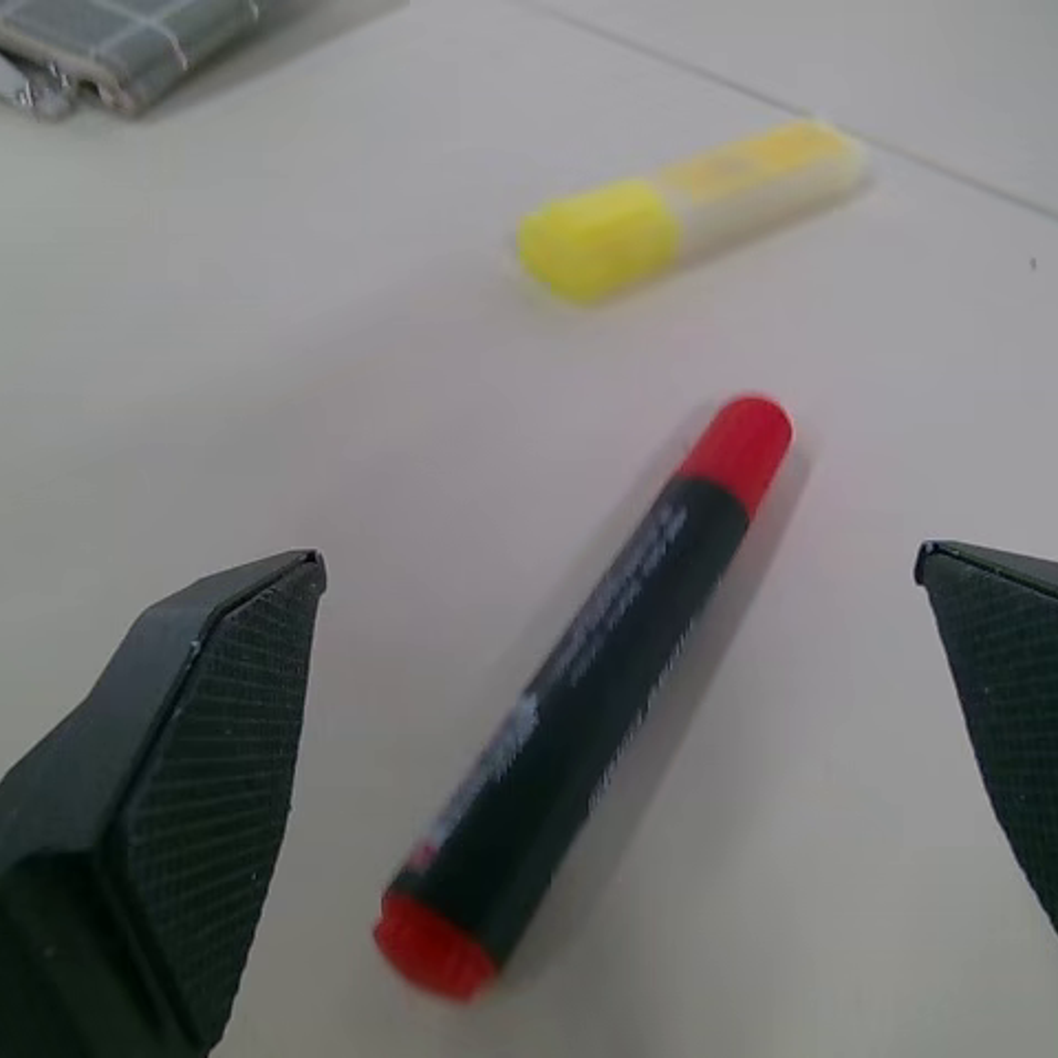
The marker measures 17 millimetres across.
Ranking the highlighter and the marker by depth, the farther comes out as the highlighter.
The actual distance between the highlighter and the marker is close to 147 millimetres.
